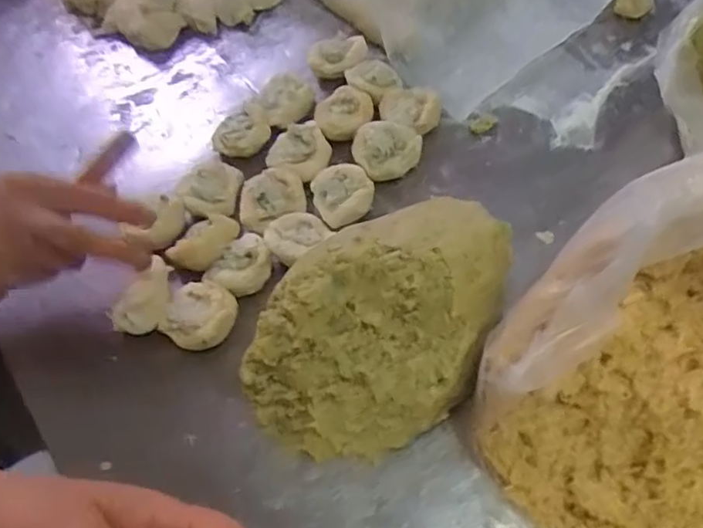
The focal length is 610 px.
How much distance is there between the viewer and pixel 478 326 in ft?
1.22

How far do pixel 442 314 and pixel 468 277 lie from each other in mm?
28

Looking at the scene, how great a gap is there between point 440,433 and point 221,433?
0.477ft

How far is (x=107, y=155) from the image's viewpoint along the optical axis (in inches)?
17.34

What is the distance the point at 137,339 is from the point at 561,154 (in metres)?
0.37

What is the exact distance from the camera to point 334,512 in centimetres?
38.2

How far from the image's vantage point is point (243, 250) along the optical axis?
45.9 centimetres

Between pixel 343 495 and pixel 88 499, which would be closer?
pixel 88 499

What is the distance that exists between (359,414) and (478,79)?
367 millimetres

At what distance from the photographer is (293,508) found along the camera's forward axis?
38.5cm

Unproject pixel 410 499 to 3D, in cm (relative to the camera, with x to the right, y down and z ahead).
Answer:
(3.7, 14.7, 38.1)

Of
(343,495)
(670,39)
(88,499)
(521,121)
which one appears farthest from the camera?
(521,121)

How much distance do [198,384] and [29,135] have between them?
13.36 inches

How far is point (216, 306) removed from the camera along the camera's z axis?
43.3 centimetres

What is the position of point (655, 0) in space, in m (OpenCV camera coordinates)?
(0.288, -0.250, 0.568)

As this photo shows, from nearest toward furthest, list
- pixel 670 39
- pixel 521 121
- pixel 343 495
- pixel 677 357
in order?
1. pixel 677 357
2. pixel 343 495
3. pixel 670 39
4. pixel 521 121

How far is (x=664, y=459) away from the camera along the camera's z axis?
0.34 meters

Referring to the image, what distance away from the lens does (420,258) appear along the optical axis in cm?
37.2

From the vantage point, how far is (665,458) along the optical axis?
33.9 cm

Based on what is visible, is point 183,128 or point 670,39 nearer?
point 670,39

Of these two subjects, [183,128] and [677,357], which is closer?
[677,357]

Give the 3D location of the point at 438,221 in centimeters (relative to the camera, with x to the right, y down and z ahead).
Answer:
(5.6, -2.7, 39.2)

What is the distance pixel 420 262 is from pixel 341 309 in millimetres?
57
